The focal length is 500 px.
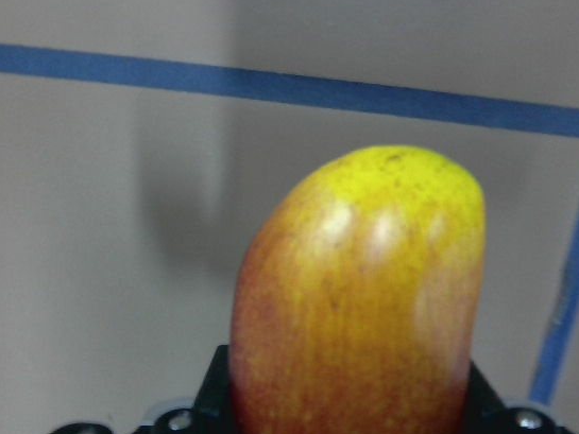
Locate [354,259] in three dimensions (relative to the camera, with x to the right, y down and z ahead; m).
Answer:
(0.014, 0.009, 0.111)

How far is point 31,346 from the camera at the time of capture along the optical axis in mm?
207

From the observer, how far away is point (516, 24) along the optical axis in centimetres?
17.1

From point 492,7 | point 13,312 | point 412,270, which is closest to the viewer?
point 412,270

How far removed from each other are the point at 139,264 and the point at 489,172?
139 mm

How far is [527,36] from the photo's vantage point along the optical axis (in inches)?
6.77

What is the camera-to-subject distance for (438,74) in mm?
176

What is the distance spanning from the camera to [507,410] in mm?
111

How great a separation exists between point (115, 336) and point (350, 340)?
0.424 feet

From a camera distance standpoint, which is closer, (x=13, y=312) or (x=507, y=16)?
(x=507, y=16)

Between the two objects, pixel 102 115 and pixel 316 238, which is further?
pixel 102 115

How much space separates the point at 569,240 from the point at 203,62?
0.506 feet

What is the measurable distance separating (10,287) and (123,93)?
91 mm

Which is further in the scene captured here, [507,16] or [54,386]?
[54,386]

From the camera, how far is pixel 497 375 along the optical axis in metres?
0.21

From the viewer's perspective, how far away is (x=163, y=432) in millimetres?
106

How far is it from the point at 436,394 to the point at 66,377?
0.527 feet

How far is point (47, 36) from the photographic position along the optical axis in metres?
0.17

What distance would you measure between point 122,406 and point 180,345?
0.130ft

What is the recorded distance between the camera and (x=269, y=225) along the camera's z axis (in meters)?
0.13

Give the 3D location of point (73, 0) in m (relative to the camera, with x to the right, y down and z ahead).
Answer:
(-0.074, -0.075, 0.170)

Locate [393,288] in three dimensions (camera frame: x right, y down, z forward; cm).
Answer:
(2.3, 1.6, 11.0)

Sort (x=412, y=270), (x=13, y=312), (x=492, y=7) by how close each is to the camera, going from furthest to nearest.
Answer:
(x=13, y=312) > (x=492, y=7) > (x=412, y=270)
